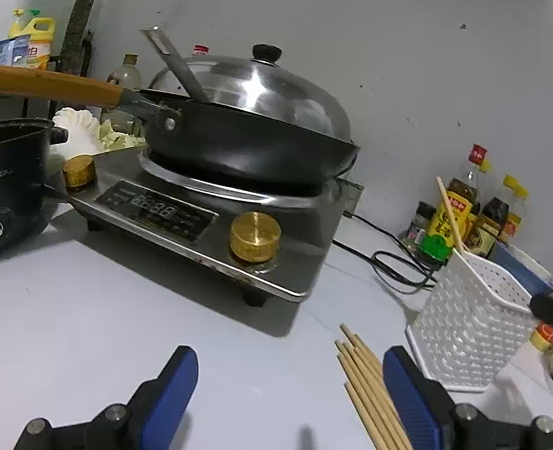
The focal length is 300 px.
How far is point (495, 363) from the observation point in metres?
0.222

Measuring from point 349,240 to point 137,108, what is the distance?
416 mm

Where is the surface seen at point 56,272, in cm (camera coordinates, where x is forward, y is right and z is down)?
(24.7, -22.8, 3.9)

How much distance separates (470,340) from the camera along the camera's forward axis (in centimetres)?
21.4

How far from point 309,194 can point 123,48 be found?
2.444ft

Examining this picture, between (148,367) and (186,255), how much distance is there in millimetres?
95

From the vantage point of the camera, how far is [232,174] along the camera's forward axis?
31.1 centimetres

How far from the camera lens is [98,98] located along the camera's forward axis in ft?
0.709

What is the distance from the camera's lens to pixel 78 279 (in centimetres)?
25.1

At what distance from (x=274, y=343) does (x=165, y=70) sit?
33.0 centimetres

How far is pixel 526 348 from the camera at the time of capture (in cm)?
35.5

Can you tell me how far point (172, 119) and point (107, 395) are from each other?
0.241m

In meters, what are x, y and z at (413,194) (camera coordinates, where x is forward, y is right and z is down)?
(0.627, 0.305, -0.077)

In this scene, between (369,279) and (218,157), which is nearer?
(218,157)

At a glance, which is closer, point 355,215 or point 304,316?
point 304,316

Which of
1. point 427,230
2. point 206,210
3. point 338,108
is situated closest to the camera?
point 206,210

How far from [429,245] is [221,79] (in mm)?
469

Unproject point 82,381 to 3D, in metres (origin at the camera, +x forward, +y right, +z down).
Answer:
(0.158, -0.139, 0.103)

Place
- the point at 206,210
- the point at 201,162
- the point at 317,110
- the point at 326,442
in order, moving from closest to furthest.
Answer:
the point at 326,442, the point at 206,210, the point at 201,162, the point at 317,110

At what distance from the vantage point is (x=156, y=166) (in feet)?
1.081

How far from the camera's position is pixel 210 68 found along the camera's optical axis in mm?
294

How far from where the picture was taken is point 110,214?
258mm

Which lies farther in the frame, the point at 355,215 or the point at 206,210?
the point at 355,215
